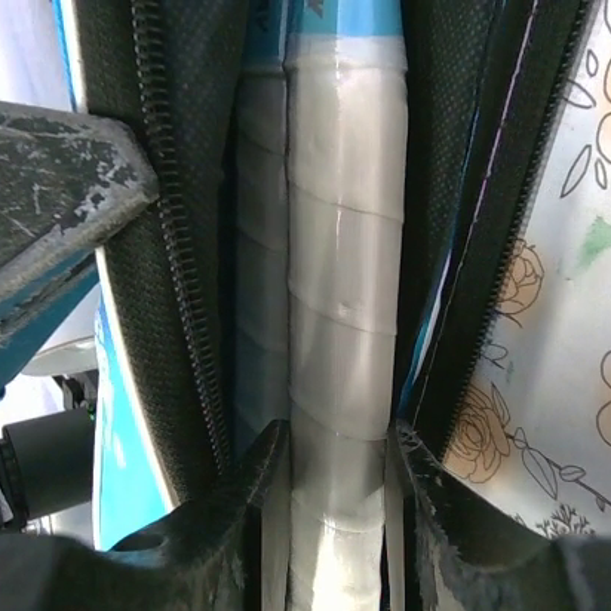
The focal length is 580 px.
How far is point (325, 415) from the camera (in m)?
0.13
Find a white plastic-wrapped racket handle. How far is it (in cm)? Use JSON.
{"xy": [347, 117], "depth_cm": 10.7}
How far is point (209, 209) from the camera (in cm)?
10.4
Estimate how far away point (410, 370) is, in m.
0.14
